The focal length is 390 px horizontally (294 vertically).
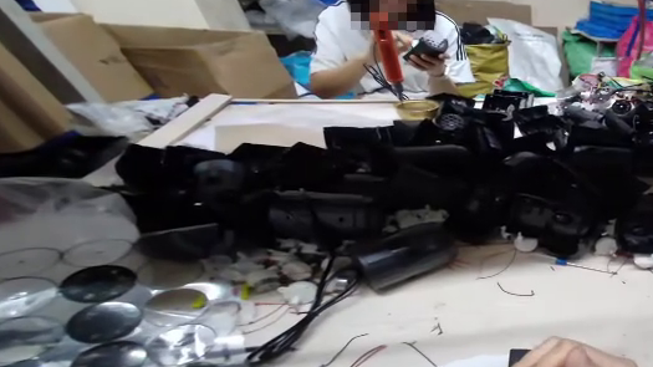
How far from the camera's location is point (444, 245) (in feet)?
1.564

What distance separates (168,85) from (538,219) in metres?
1.058

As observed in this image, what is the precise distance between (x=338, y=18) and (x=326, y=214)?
1.025 m

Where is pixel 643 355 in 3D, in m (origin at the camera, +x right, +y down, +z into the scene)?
(0.284, 0.230, 0.292)

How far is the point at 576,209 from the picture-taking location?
1.557 feet

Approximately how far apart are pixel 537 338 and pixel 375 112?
79.6cm

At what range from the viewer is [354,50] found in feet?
4.317

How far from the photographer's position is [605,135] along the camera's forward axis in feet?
2.188

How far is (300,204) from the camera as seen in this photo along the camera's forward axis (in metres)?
0.562

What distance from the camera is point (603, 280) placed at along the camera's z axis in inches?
15.75

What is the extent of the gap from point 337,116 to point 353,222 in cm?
61.9

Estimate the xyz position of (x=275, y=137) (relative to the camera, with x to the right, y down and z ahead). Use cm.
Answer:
(-8.9, -12.2, 102.9)

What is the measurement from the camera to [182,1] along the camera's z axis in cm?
172.4

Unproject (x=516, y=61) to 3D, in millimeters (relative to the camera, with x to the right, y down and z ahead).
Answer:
(1103, -1092, 2517)

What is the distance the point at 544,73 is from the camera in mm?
2426

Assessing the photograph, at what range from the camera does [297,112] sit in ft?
3.878
